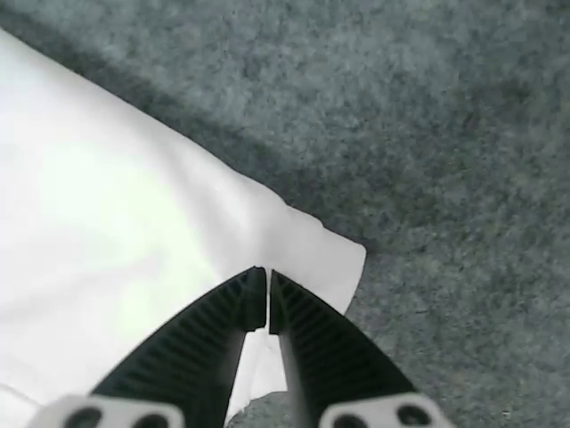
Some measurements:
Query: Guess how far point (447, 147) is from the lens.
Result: Approximately 13.4 cm.
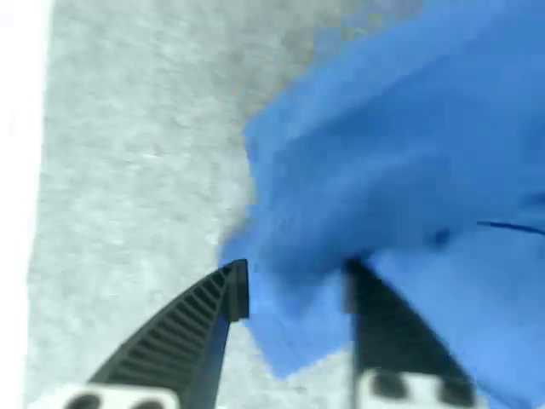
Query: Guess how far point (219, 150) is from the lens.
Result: Approximately 21.5 cm.
